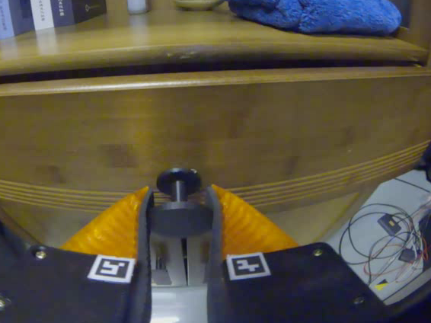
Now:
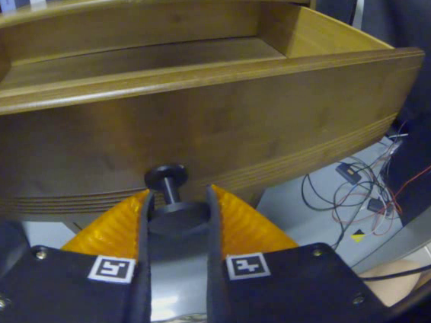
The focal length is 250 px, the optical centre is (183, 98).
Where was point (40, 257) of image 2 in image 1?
on the gripper
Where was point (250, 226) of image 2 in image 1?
on the gripper
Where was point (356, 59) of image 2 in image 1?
moved
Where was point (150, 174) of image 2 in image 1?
moved
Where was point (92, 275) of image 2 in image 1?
on the gripper
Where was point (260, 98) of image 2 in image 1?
moved
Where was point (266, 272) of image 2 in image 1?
on the gripper
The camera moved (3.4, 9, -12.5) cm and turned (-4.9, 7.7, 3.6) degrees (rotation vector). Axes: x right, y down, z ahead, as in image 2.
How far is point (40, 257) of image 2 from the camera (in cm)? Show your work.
Match in image 1: it moves with the camera, so can't triangulate
Depth: about 5.7 cm
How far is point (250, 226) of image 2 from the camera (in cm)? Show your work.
Match in image 1: it moves with the camera, so can't triangulate
Depth: about 9.0 cm
